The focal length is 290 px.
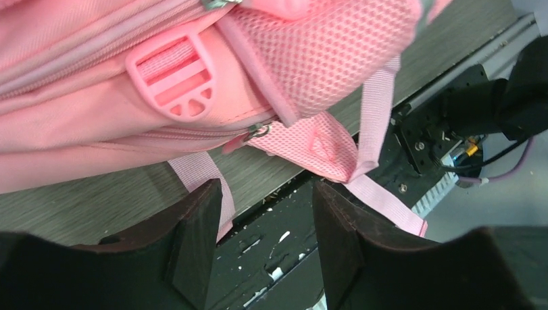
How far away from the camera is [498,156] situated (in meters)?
0.315

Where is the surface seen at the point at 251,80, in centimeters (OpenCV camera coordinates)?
(-1.0, -3.2, 12.3)

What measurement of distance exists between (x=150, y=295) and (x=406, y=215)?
0.324m

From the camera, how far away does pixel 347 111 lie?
1.033ft

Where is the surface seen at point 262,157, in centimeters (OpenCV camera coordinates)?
(-1.1, 0.2, 26.8)

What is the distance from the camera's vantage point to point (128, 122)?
0.110 meters

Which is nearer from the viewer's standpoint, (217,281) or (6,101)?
(6,101)

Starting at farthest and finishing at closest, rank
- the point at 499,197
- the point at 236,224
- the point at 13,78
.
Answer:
the point at 499,197 > the point at 236,224 > the point at 13,78

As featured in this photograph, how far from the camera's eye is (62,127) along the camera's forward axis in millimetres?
109

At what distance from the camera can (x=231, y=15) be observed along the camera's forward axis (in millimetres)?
115

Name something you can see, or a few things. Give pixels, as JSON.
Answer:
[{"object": "pink strap", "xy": [373, 113]}]

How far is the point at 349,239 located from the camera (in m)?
0.079

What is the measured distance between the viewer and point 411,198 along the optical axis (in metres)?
0.344

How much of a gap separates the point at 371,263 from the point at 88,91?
0.112 meters

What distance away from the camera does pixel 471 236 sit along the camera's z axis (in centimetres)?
3.7

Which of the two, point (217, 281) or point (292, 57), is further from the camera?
point (217, 281)

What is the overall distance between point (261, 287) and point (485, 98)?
0.314 m

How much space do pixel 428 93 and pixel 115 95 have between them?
372mm
